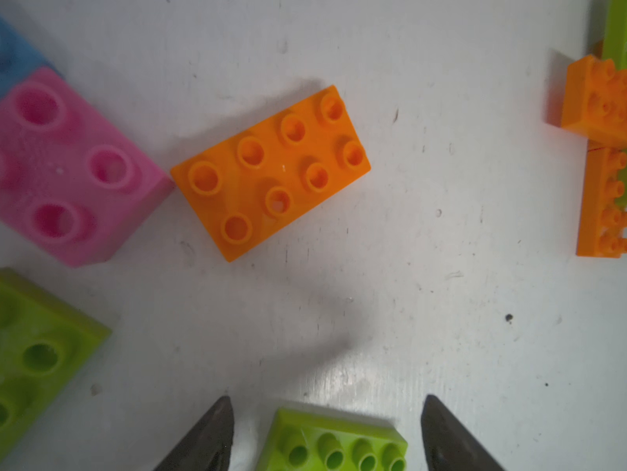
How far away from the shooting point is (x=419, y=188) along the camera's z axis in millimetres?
123

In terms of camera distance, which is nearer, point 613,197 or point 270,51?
point 270,51

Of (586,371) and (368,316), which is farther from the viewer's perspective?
(586,371)

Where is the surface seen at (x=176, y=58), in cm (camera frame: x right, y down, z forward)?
(-4.4, -5.3, 8.7)

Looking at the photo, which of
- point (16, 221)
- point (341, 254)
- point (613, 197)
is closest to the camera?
point (16, 221)

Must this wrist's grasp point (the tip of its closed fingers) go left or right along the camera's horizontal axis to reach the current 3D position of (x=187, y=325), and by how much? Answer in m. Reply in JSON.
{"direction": "left", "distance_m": 0.043}

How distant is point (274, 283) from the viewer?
100mm

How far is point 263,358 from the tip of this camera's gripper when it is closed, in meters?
0.022

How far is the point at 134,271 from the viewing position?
83 millimetres

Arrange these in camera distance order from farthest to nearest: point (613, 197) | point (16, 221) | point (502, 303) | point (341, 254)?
point (613, 197)
point (502, 303)
point (341, 254)
point (16, 221)

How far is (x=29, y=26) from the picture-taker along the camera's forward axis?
0.074 meters

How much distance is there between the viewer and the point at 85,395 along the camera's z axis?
79 mm

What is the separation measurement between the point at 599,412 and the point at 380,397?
20.4 cm

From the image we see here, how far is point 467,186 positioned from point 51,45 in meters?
0.162

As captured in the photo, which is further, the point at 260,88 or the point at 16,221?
the point at 260,88

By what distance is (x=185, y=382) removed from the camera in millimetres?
89

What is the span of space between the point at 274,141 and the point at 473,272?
4.58 inches

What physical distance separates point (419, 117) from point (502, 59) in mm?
60

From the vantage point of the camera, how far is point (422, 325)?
0.126 m

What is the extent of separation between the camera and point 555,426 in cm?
17.0

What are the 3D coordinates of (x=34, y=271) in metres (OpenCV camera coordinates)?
(-0.080, 0.010, 0.074)

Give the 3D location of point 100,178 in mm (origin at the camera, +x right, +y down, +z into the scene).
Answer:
(-53, -13, 65)

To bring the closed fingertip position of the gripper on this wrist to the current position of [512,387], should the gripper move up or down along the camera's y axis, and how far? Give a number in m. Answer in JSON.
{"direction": "down", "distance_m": 0.029}

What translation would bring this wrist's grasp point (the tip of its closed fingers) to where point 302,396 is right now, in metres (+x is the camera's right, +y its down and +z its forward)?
(-0.004, 0.007, 0.012)

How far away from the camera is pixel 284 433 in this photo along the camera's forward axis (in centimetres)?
9.7

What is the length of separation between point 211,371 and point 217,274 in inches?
1.30

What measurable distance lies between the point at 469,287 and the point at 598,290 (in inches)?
4.83
